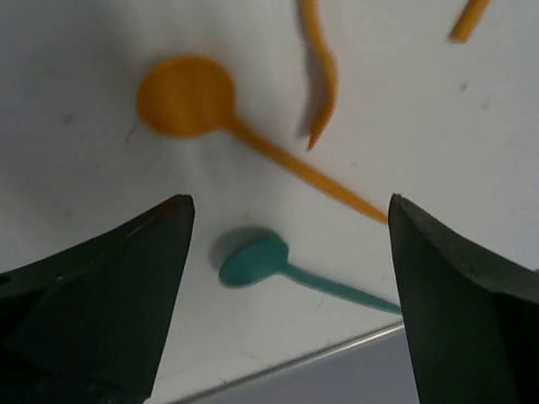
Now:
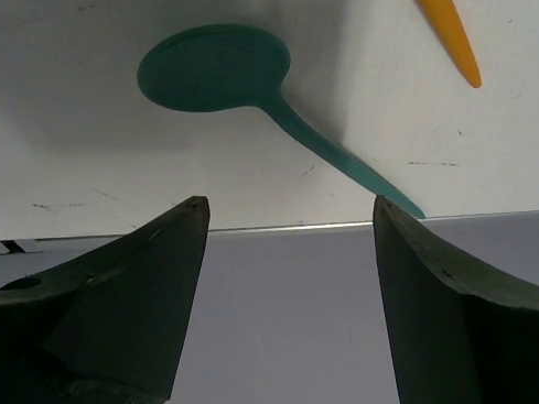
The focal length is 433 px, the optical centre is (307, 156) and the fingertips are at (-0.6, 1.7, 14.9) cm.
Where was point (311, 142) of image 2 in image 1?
[315, 284]
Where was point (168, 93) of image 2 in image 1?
[234, 281]
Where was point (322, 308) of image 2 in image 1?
out of view
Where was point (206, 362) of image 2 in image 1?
out of view
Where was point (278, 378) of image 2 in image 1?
out of view
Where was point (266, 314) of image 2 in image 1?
out of view
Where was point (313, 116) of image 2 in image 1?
[311, 267]
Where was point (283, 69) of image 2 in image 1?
[286, 251]
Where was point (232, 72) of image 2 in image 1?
[261, 259]
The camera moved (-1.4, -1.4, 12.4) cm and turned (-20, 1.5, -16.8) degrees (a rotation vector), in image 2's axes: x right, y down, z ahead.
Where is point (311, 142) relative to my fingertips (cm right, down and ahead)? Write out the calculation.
Match in image 1: (315, 284)
Lens distortion: small
Without the rotation = (315, 284) rotated by (20, -1.5, 16.8) degrees = (289, 127)
Parallax in x = 289 - 311 = -22 px
Pixels from centre = 289 - 307 = -18 px
Depth = (focal length * move right - pixels from centre * move ahead) / parallax = (433 * (-1.4) - (-18) * 12.4) / (-22) = (-606.2 - (-223.2)) / (-22) = -383 / (-22) = 17.4 cm
Right of the camera = (x - centre x) * depth / focal length = (311 - 307) * 17.4 / 433 = 0.2 cm
Down from the camera = (y - centre y) * depth / focal length = (142 - 156) * 17.4 / 433 = -0.6 cm
Offset = (right, down, depth) - fingertips = (0.2, -0.6, 17.4) - (-0.6, 1.7, 14.9) = (0.8, -2.3, 2.5) cm
Would closing now pinch that exact spot? no
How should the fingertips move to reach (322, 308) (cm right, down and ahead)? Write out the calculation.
Match in image 1: out of view, so can't triangulate
Estimated depth: about 28.8 cm
Right of the camera = (x - centre x) * depth / focal length = (322 - 307) * 28.8 / 433 = 1.0 cm
Down from the camera = (y - centre y) * depth / focal length = (308 - 156) * 28.8 / 433 = 10.1 cm
Offset = (right, down, depth) - fingertips = (1.0, 10.1, 28.8) - (-0.6, 1.7, 14.9) = (1.6, 8.4, 13.9) cm
Would closing now pinch that exact spot? no
